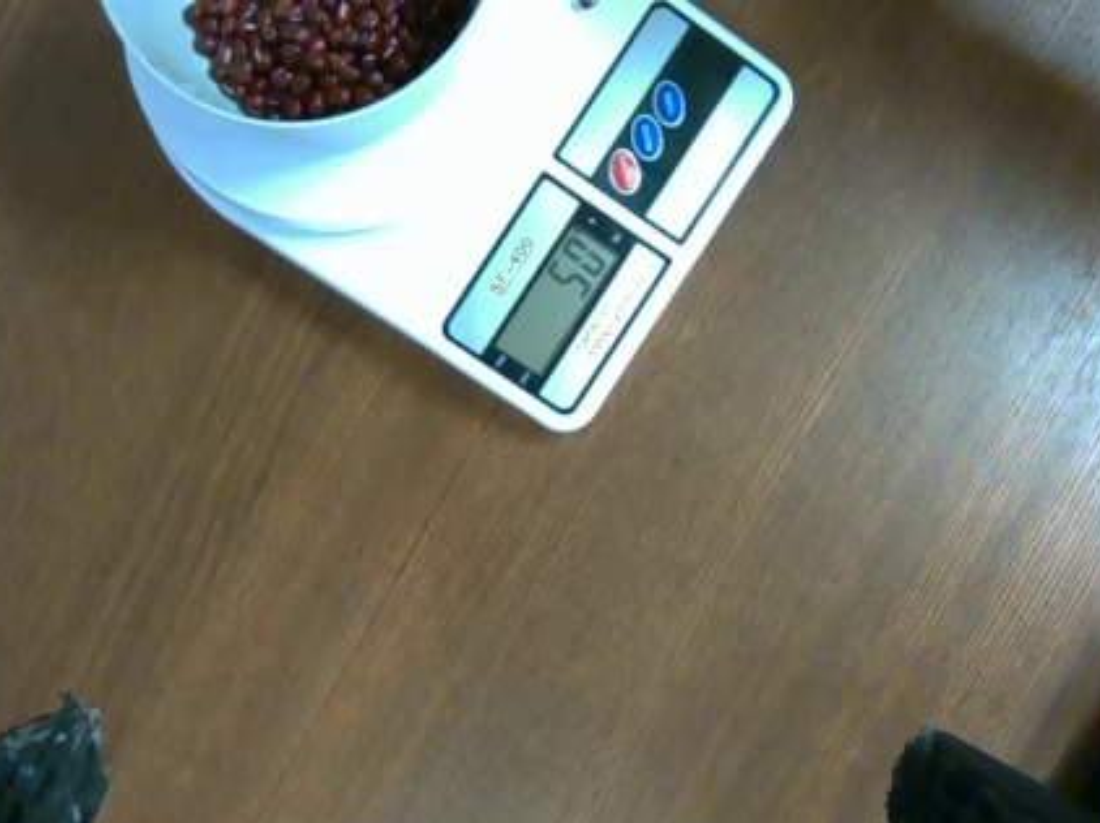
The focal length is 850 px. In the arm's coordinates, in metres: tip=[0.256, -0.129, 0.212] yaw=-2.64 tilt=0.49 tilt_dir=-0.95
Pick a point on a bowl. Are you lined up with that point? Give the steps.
Bowl: pixel (157, 37)
Where the gripper would land: (543, 579)
Error right in the picture ≈ -0.114 m
Error up in the picture ≈ 0.166 m
Picture right, in the arm's axes = (cos(yaw), sin(yaw)) = (cos(-2.64), sin(-2.64)) = (-0.877, -0.481)
Picture up, in the arm's axes = (-sin(yaw), cos(yaw)) = (0.481, -0.877)
Move = error right × picture right + error up × picture up = -0.114 × (-0.877, -0.481) + 0.166 × (0.481, -0.877) = (0.180, -0.091) m
New position = tip + move = (0.256, -0.129) + (0.180, -0.091) = (0.436, -0.220) m
Length of the move = √(0.180² + (-0.091)²) = 0.202 m
Lined up (within 0.02 m)? 0.202 ≥ 0.02, so no
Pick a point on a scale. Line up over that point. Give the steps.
Scale: pixel (512, 225)
Where the gripper would land: (543, 579)
Error right in the picture ≈ -0.011 m
Error up in the picture ≈ 0.126 m
Picture right, in the arm's axes = (cos(yaw), sin(yaw)) = (cos(-2.64), sin(-2.64)) = (-0.877, -0.481)
Picture up, in the arm's axes = (-sin(yaw), cos(yaw)) = (0.481, -0.877)
Move = error right × picture right + error up × picture up = -0.011 × (-0.877, -0.481) + 0.126 × (0.481, -0.877) = (0.070, -0.105) m
New position = tip + move = (0.256, -0.129) + (0.070, -0.105) = (0.326, -0.234) m
Length of the move = √(0.070² + (-0.105)²) = 0.126 m
Lined up already (within 0.02 m)? 0.126 ≥ 0.02, so no
